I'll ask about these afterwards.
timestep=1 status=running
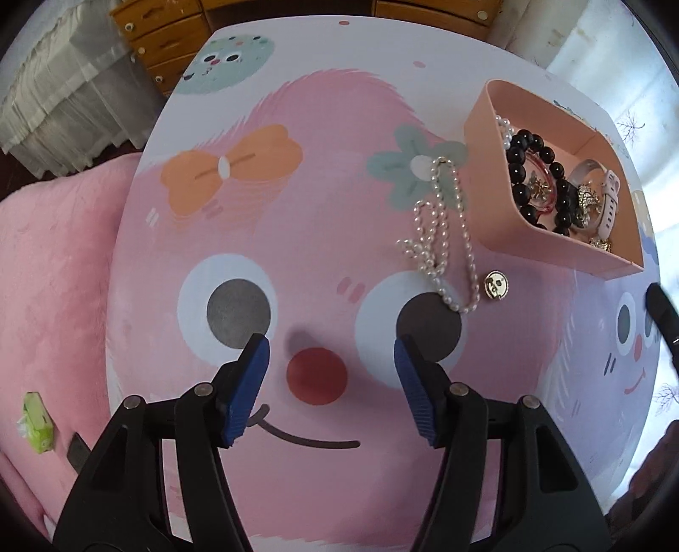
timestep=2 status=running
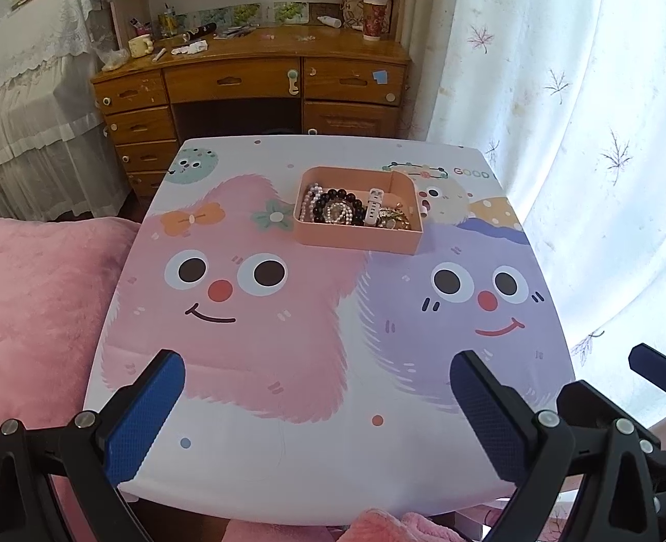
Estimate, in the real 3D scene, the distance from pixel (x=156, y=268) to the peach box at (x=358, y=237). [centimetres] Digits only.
30.5
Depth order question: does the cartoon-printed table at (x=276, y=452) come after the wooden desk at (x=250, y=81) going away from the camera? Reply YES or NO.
NO.
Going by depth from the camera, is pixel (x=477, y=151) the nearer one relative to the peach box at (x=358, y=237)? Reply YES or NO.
NO.
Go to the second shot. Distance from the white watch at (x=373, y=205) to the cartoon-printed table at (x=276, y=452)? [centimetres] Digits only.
34.3
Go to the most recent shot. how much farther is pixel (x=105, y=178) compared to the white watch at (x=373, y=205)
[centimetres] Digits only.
75.8
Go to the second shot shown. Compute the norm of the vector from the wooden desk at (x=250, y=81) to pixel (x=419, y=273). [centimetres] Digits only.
90.3
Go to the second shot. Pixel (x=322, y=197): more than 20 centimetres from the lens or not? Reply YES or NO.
YES.
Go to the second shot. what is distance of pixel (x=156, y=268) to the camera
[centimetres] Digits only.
42.5
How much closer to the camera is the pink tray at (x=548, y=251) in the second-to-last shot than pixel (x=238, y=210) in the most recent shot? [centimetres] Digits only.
36.8
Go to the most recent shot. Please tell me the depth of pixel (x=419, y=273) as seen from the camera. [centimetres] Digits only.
44.3
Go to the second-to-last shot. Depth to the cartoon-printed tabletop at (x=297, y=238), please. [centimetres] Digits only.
15.9
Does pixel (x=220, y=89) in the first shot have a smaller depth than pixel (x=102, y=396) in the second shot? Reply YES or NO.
YES.
